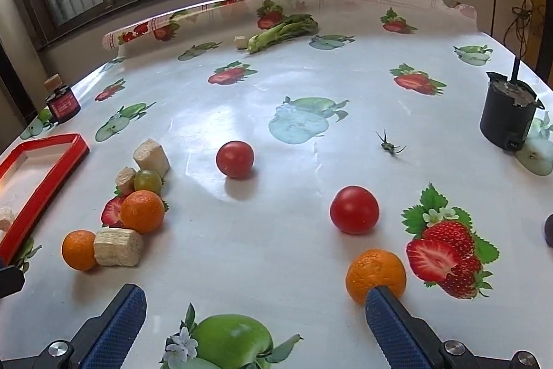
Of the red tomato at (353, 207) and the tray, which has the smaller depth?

the red tomato

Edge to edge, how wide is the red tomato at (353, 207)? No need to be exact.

3cm

